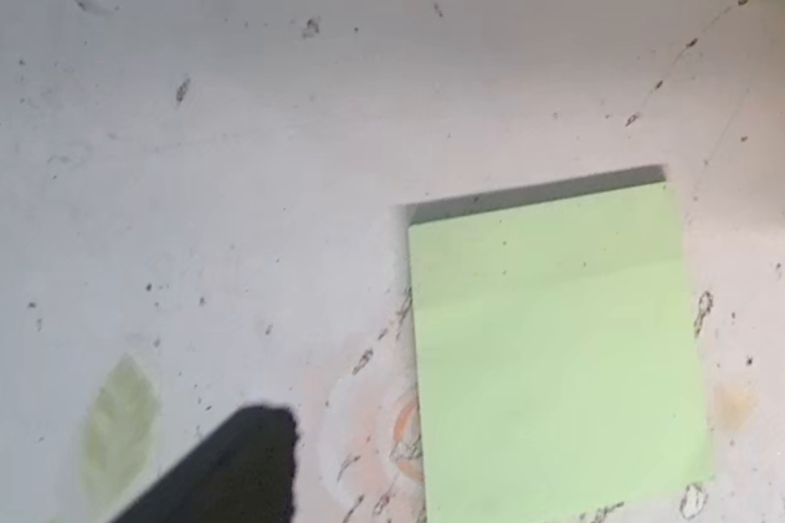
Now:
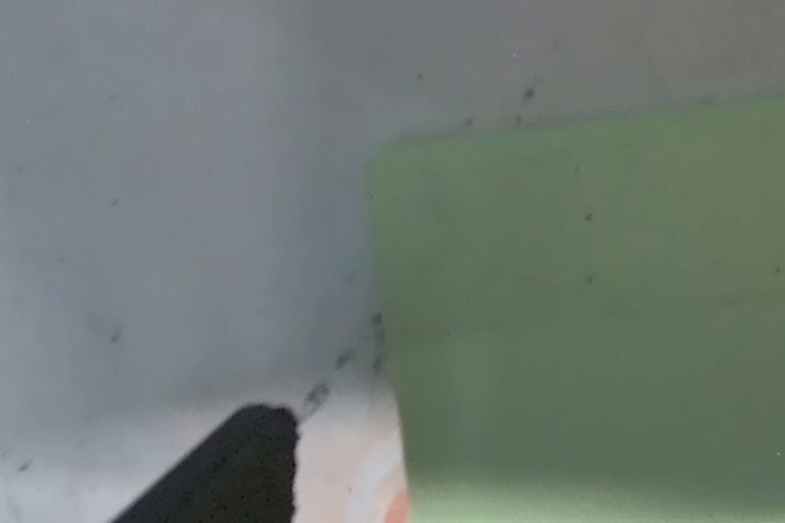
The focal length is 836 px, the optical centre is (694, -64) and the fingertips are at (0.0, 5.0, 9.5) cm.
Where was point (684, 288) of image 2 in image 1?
[546, 280]
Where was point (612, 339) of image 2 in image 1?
[513, 309]
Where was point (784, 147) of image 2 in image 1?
[587, 215]
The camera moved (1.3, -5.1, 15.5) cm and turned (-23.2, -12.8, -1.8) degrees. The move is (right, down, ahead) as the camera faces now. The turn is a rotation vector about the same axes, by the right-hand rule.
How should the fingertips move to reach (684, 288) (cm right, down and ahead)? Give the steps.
Same point in image 1: (546, 280)
Lens distortion: small
Corrected for the turn = (546, 280) rotated by (23.2, 12.8, 1.8) degrees = (736, -81)
Parallax in y = -81 - 288 = -369 px
Pixels from centre = -81 - (-64) = -17 px
Depth = (focal length * move down - pixels from centre * move ahead) / parallax = (836 * (-5.1) - (-17) * 15.5) / (-369) = (-4263.6 - (-263.5)) / (-369) = -4000.1 / (-369) = 10.8 cm
Right of the camera ~ -0.1 cm
Down from the camera ~ 4.2 cm
From the fingertips = (right, down, depth) - fingertips = (-0.1, 4.2, 10.8) - (0.0, 5.0, 9.5) = (-0.1, -0.8, 1.3) cm
Is that point where the fingertips would close? no
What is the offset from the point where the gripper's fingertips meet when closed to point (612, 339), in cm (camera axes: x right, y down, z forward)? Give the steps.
Same point in image 1: (513, 309)
Lens distortion: small
Corrected for the turn = (513, 309) rotated by (23.2, 12.8, 1.8) degrees = (707, -59)
Parallax in y = -59 - 339 = -398 px
Pixels from centre = -59 - (-64) = 5 px
Depth = (focal length * move down - pixels from centre * move ahead) / parallax = (836 * (-5.1) - 5 * 15.5) / (-398) = (-4263.6 - 77.5) / (-398) = -4341.1 / (-398) = 10.9 cm
Right of the camera ~ -1.0 cm
Down from the camera ~ 4.9 cm
From the fingertips = (right, down, depth) - fingertips = (-1.0, 4.9, 10.9) - (0.0, 5.0, 9.5) = (-1.0, -0.1, 1.4) cm
Is that point where the fingertips would close? maybe
